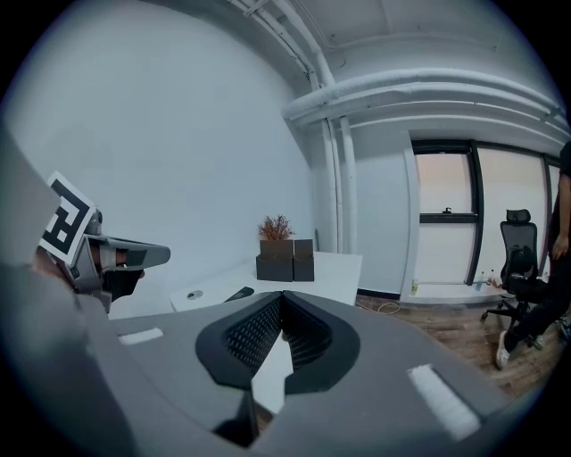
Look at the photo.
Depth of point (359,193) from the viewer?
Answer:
Roughly 50.2 in
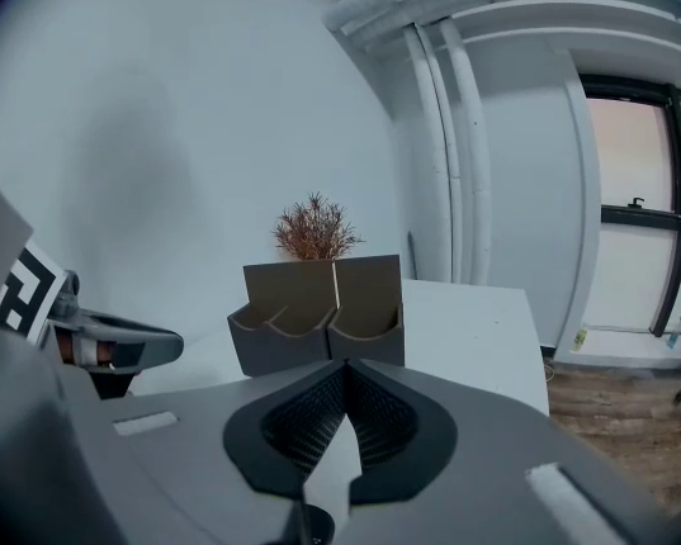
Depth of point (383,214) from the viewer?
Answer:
Roughly 38.9 in
